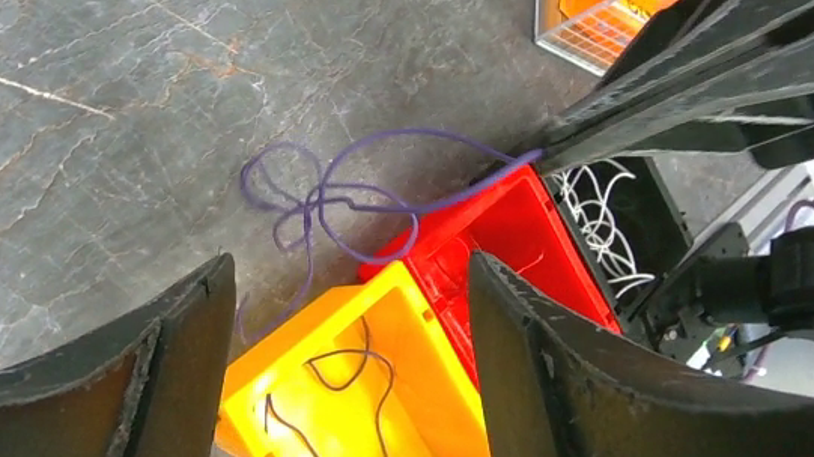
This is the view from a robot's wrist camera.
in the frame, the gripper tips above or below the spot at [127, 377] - above
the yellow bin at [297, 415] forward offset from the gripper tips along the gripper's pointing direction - 0.043 meters
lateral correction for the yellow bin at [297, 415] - left
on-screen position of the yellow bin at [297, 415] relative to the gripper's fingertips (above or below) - below
